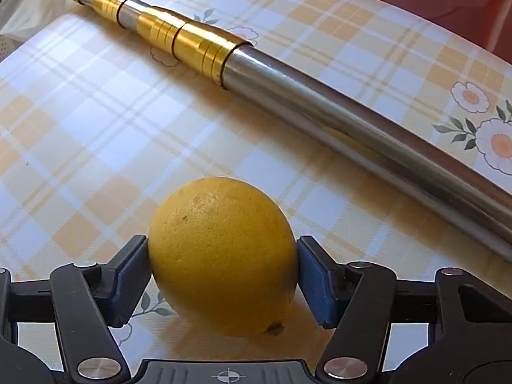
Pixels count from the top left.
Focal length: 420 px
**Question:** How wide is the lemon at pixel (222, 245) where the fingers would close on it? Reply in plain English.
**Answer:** Probably around 1.8in.

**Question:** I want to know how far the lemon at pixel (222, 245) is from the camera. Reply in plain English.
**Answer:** Estimated at 4.7in.

